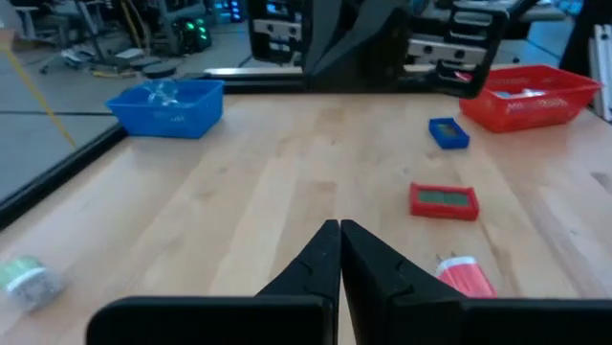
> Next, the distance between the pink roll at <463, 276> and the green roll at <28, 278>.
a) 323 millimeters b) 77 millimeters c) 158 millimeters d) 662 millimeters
a
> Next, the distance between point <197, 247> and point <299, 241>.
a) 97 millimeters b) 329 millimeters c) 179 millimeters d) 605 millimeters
a
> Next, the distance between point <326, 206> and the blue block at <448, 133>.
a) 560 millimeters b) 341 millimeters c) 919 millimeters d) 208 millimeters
d
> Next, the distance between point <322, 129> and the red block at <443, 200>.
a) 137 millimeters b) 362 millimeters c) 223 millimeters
c
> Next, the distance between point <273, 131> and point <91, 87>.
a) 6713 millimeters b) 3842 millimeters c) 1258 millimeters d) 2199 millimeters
b
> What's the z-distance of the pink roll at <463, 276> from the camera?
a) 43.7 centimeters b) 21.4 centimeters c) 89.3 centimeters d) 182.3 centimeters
b
